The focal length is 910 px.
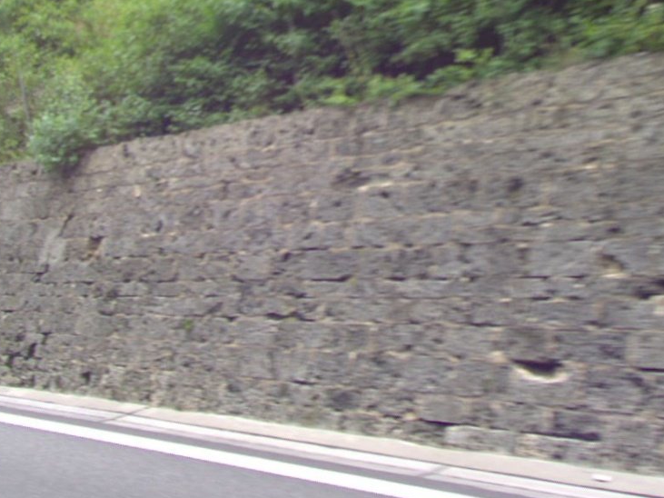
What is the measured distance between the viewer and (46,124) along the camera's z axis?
545 inches

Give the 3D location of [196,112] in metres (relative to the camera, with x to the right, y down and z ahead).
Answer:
(-1.67, -1.64, 11.19)

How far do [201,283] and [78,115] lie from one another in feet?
11.3

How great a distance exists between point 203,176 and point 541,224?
14.2ft

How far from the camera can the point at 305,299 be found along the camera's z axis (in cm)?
863

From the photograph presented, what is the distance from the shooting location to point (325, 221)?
28.5 feet

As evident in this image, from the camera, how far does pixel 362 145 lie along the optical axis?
28.5 ft

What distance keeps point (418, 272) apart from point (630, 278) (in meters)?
1.90

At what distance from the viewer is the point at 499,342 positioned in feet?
23.3

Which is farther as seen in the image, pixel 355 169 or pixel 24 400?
pixel 24 400

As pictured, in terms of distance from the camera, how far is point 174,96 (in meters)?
11.6

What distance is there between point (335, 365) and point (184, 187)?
10.6 ft

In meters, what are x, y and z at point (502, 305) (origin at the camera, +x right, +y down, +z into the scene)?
(1.35, 0.44, 7.20)

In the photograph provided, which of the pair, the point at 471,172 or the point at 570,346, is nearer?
the point at 570,346

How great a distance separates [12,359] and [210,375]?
12.9 feet

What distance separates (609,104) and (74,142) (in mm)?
7187

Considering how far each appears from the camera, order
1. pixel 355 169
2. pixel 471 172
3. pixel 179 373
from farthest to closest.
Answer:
1. pixel 179 373
2. pixel 355 169
3. pixel 471 172

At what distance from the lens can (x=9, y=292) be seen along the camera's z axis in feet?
40.2

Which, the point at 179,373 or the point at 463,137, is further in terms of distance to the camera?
the point at 179,373

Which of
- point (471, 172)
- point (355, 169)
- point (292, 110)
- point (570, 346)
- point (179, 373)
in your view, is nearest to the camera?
point (570, 346)

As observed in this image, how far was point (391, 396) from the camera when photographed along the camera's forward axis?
7.62 metres

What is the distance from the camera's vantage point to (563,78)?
7.41 meters

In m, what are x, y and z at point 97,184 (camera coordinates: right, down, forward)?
(-2.97, -0.80, 11.45)
